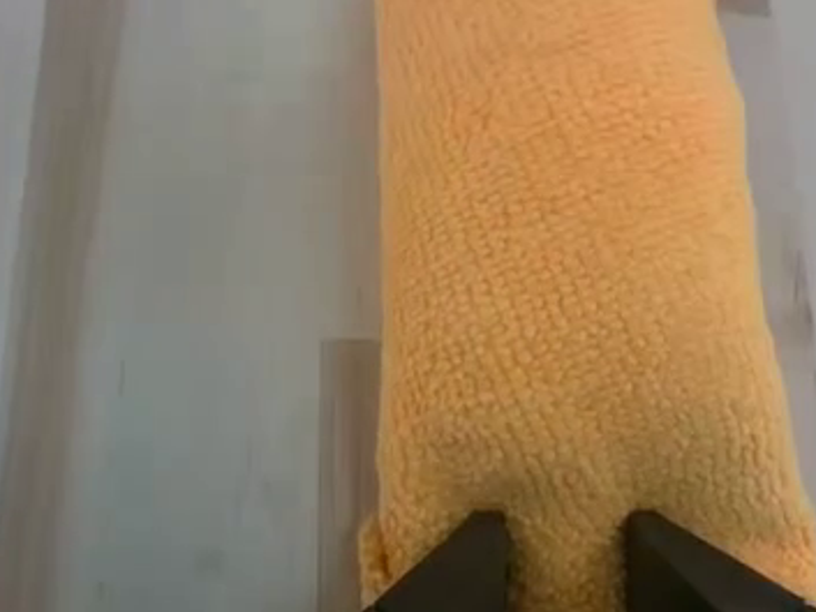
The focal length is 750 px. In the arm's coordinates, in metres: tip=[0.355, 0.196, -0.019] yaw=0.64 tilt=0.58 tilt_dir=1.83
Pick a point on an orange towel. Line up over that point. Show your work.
Orange towel: pixel (585, 386)
Spot straight below the gripper: (560, 538)
Offset right in the picture ≈ 0.001 m
Offset up in the picture ≈ 0.021 m
Picture right, in the arm's axes = (cos(yaw), sin(yaw)) = (cos(0.64), sin(0.64)) = (0.802, 0.597)
Picture up, in the arm's axes = (-sin(yaw), cos(yaw)) = (-0.597, 0.802)
Move = offset right × picture right + offset up × picture up = 0.001 × (0.802, 0.597) + 0.021 × (-0.597, 0.802) = (-0.012, 0.017) m
Goal = tip + move = (0.355, 0.196) + (-0.012, 0.017) = (0.343, 0.213) m
Distance to move = √((-0.012)² + 0.017²) = 0.021 m
Lined up before moving (within 0.02 m)? 0.021 ≥ 0.02, so no
